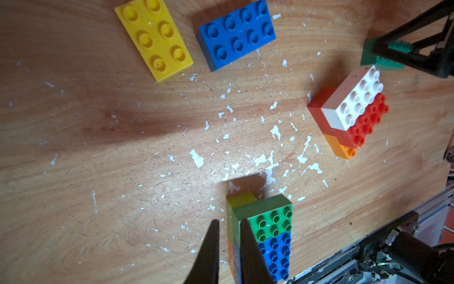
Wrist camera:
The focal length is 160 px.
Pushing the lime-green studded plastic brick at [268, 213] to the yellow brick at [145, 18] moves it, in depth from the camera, closer
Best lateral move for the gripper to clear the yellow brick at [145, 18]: right.
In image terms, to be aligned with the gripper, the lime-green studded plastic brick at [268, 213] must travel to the left.
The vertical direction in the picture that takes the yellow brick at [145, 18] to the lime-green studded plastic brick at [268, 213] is down.
